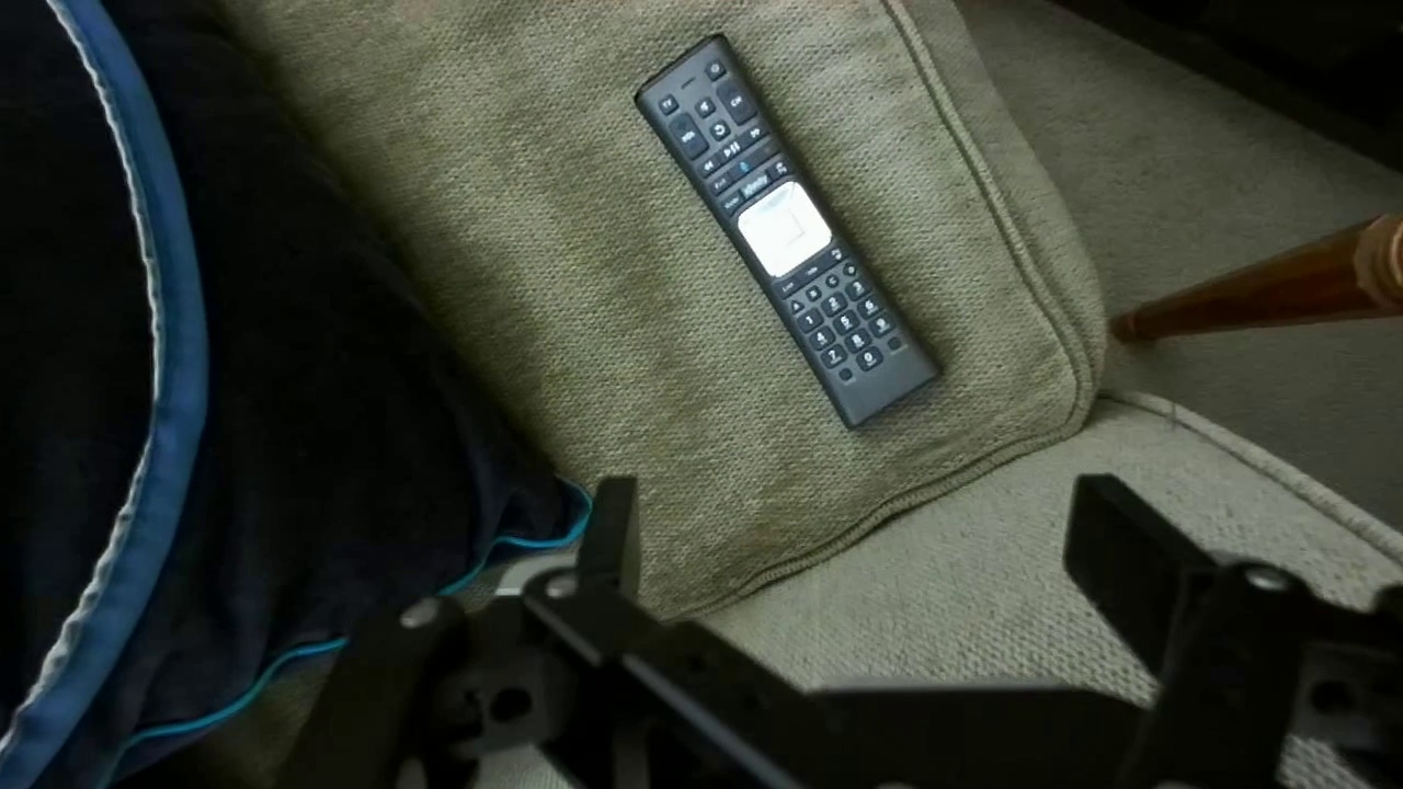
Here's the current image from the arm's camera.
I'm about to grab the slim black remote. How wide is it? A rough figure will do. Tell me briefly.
0.04 m, roughly.
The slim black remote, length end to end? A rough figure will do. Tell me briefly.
Probably 0.18 m.
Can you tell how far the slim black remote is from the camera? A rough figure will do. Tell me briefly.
Roughly 0.36 m.
